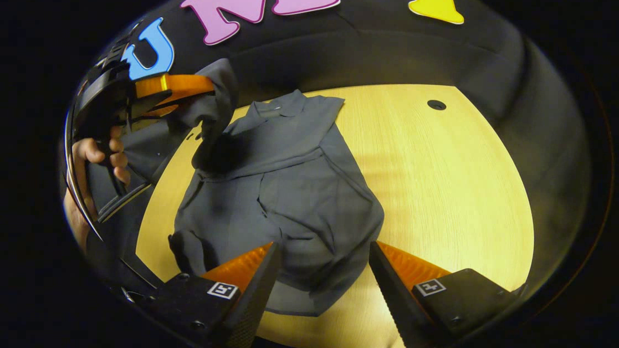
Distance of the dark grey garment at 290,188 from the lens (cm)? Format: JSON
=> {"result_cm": 33.0}
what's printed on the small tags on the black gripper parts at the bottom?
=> They have black and white square marker patterns, like fiducial tags.
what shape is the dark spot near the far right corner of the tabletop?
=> Round, roughly oval from this angle.
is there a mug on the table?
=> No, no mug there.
